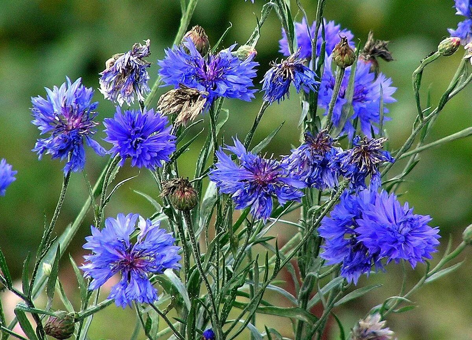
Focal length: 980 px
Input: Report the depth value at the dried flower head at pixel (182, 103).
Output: 40.2 cm
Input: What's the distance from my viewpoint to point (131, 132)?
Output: 39.9 cm
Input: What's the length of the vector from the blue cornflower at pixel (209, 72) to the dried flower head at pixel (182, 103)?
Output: 2.1 cm
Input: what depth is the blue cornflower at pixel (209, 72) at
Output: 41.4 cm
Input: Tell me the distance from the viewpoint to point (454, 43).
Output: 46.5 cm
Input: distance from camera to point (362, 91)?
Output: 48.5 cm
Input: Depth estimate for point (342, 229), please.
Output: 42.4 cm
